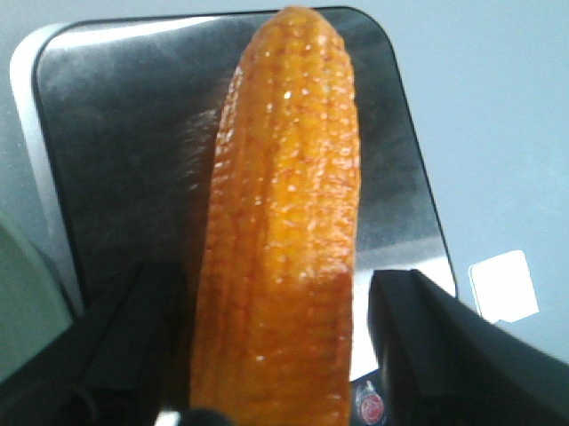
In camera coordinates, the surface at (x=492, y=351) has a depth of 0.074 meters.
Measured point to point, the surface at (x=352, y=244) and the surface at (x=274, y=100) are 0.044 meters apart.
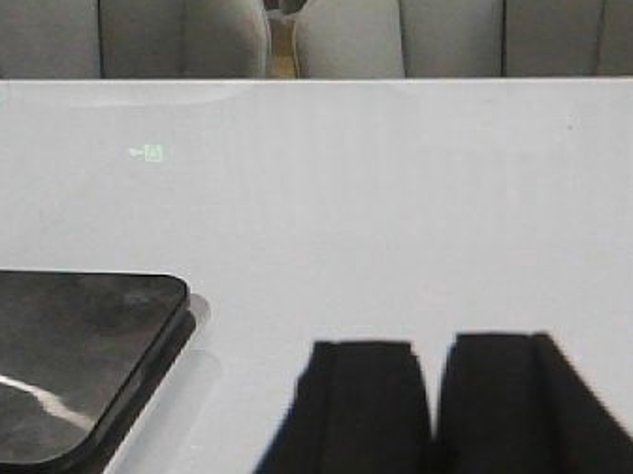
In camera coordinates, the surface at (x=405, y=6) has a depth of 1.134 meters.
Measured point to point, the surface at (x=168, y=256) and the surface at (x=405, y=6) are 0.651 meters apart.
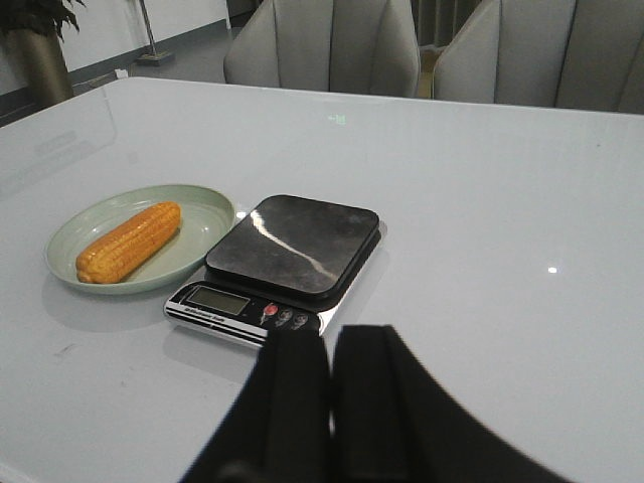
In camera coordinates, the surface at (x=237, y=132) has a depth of 0.828 meters.
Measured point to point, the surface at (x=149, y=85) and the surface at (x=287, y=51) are 0.354 meters apart.
